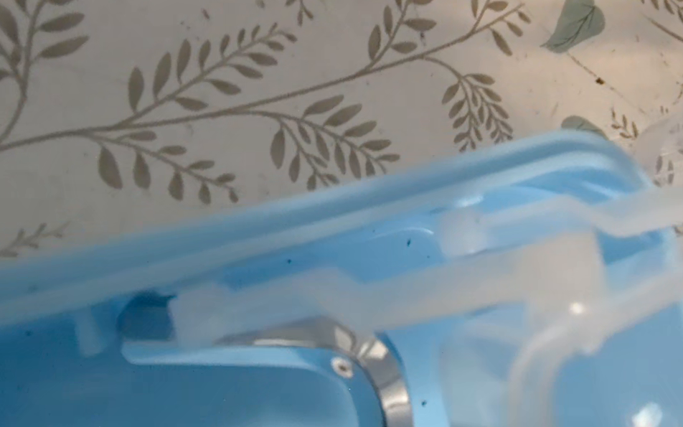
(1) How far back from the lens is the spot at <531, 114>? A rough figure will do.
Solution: Roughly 16 cm.
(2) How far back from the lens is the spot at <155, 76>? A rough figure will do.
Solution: Roughly 13 cm.
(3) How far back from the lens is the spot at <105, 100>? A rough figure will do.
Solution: Roughly 13 cm.
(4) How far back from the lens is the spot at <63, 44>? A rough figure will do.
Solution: Roughly 13 cm.
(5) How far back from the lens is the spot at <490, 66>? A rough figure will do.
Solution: Roughly 16 cm.
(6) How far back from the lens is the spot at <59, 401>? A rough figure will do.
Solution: Roughly 12 cm.
